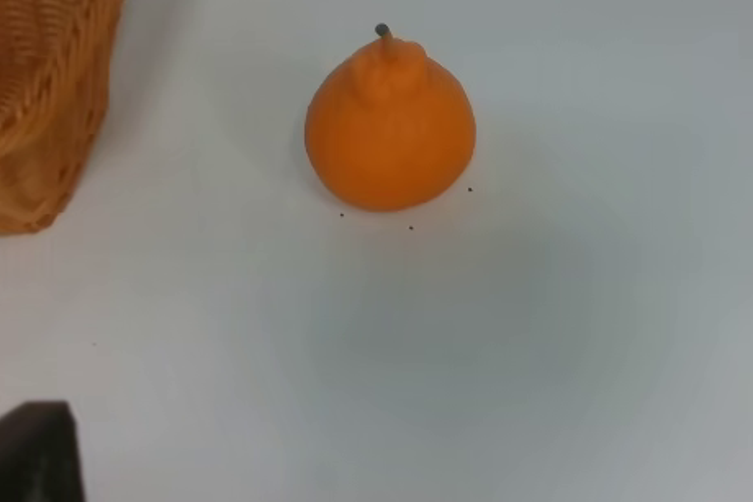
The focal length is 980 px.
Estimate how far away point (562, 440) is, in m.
0.41
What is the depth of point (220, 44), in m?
0.60
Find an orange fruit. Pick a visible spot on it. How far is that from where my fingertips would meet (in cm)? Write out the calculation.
Where the fingertips would meet: pixel (458, 471), depth ≈ 12.0 cm
Orange fruit: pixel (388, 126), depth ≈ 44.8 cm
Ahead = object depth − fingertip depth = 44.8 − 12.0 = 32.8 cm
Right of the fingertips ≈ -1.9 cm
Down from the fingertips ≈ -7.3 cm
Straight-line distance = √(ahead² + right² + down²) = √(32.8² + (-1.9)² + (-7.3)²) = 33.7 cm
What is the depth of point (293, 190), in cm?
51.1
